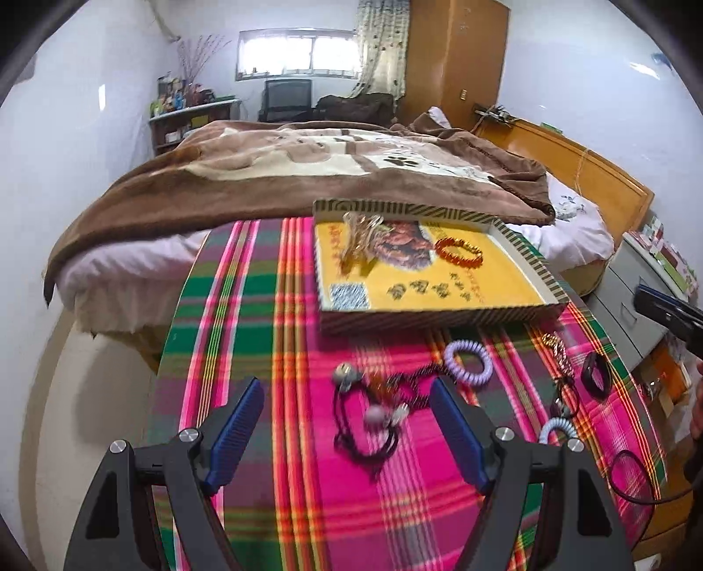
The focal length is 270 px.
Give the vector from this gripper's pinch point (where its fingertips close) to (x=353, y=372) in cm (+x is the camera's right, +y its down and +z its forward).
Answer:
(0.4, 1.7, 8.0)

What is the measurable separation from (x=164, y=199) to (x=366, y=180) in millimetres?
507

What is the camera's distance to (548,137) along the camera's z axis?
1101 millimetres

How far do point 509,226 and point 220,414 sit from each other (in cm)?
78.8

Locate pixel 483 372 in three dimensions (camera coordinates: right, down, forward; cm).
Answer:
(12.4, 6.0, 22.3)

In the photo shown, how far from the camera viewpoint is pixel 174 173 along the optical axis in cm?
48.8

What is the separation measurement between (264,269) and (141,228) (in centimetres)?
30.2

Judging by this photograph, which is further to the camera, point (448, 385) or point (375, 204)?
point (375, 204)

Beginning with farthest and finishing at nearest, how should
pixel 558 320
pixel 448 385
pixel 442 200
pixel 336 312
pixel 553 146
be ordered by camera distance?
pixel 553 146 > pixel 442 200 > pixel 558 320 > pixel 336 312 > pixel 448 385

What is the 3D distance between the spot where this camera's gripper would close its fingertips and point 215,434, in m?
0.072

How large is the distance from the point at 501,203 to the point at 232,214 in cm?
81.9

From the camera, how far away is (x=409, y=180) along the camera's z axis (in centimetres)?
74.0

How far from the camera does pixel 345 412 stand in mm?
195

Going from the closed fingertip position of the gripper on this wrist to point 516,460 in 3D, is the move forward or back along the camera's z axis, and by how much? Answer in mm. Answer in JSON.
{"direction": "back", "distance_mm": 72}

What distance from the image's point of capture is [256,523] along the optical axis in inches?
4.99

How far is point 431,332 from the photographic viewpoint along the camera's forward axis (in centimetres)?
26.2

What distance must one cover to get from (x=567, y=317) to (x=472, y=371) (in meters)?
0.226

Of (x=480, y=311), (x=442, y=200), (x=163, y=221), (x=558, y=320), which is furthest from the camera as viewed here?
(x=442, y=200)

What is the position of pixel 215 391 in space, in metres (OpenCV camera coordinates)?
(-0.108, 0.068, 0.193)

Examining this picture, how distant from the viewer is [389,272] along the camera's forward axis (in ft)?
1.040

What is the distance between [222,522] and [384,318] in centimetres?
20.9

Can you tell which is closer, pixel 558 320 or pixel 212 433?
pixel 212 433

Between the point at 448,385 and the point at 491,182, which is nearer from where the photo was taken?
the point at 448,385

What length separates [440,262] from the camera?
34.5cm

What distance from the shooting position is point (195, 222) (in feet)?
1.359

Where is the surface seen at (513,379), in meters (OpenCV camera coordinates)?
(0.164, 0.072, 0.227)

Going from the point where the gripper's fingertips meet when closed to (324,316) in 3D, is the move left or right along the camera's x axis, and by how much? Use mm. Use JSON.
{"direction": "left", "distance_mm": 21}
